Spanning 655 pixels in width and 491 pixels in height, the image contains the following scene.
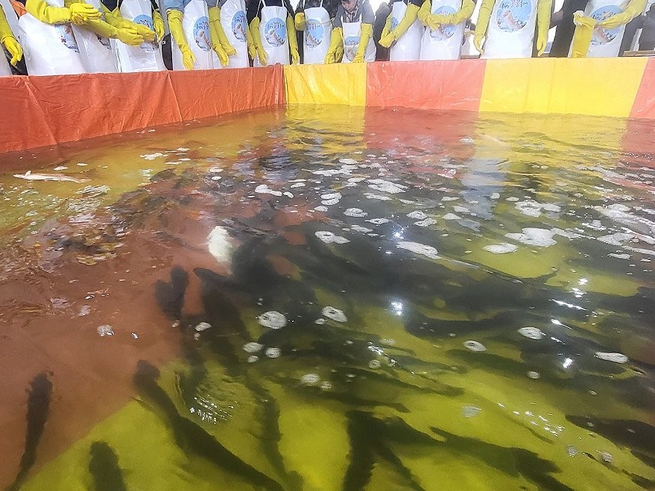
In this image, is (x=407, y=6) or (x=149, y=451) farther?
(x=407, y=6)

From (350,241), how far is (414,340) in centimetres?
57

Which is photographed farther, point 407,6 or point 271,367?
point 407,6

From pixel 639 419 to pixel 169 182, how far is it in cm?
209

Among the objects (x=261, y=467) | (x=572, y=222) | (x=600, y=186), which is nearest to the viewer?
(x=261, y=467)

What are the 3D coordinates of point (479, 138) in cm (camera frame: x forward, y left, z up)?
(323, -111, 77)

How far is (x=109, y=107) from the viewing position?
3.51 metres

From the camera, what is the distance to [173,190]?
2.07 meters

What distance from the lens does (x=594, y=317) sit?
1.07 meters

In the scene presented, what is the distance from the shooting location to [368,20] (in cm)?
761

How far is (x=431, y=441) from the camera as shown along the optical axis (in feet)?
2.38

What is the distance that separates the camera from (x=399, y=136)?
10.8 feet

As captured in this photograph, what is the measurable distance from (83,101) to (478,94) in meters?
3.72

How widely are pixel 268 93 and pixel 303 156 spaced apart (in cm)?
313

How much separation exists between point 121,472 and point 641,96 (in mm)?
4818

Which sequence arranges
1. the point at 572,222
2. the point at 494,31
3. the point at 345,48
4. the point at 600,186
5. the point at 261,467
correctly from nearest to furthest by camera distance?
the point at 261,467 < the point at 572,222 < the point at 600,186 < the point at 494,31 < the point at 345,48

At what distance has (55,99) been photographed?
3.11 meters

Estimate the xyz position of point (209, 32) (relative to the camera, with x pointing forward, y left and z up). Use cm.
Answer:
(557, 152, 271)

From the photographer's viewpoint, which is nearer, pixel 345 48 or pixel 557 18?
pixel 557 18

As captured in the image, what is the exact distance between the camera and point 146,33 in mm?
4453

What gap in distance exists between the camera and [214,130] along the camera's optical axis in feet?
12.4

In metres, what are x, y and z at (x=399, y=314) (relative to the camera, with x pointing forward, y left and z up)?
(1.09, -0.18, -0.18)

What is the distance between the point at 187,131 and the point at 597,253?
3.28 metres
